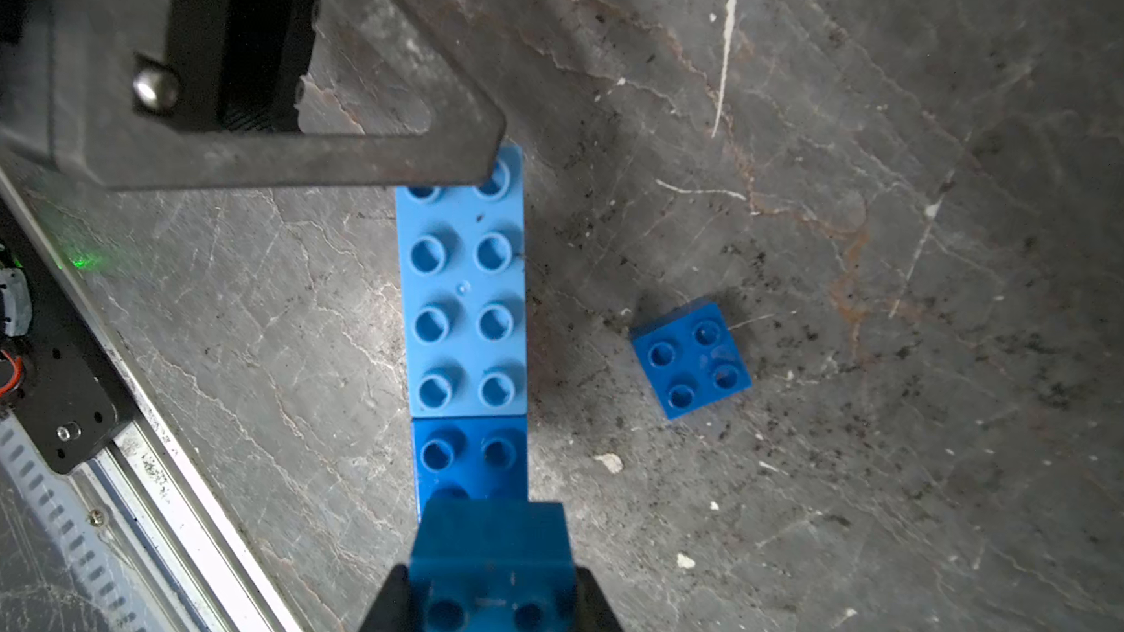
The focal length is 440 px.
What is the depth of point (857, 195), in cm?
15.4
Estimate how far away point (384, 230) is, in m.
0.196
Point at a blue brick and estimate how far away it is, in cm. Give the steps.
Position in the image: (458, 228)
Endpoints: (401, 284), (524, 280)
Span in pixels = √((524 − 401)² + (284 − 280)²) = 123 px
Physical span ≈ 3.1 cm
Distance = focal length × physical span / span in pixels = 440 × 3.1 / 123 = 11.1 cm
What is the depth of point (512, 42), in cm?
17.1
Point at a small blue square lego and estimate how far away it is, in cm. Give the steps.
Position in the image: (683, 346)
Endpoints: (669, 313), (710, 404)
Span in pixels = √((710 − 669)² + (404 − 313)²) = 100 px
Physical span ≈ 3.4 cm
Distance = focal length × physical span / span in pixels = 440 × 3.4 / 100 = 15.0 cm
